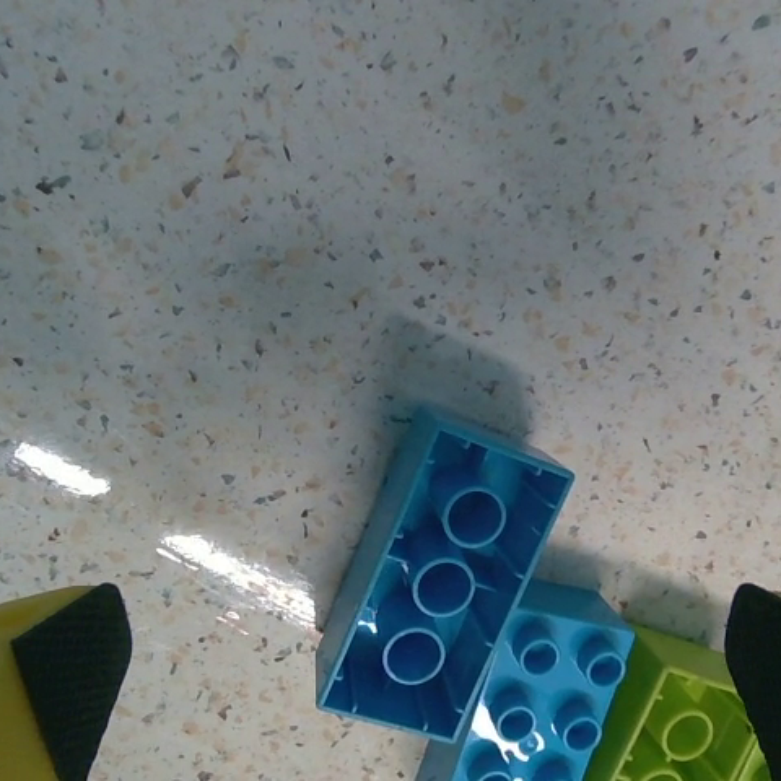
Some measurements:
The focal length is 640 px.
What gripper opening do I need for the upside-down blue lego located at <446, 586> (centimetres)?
Approx. 3.5 centimetres
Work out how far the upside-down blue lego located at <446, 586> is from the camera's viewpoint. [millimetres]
Approx. 133 millimetres
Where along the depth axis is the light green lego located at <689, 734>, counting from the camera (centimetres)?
Approx. 14.9 centimetres
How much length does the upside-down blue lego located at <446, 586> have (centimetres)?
Approx. 6.5 centimetres
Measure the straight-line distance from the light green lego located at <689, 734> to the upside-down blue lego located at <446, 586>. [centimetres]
Approx. 7.3 centimetres
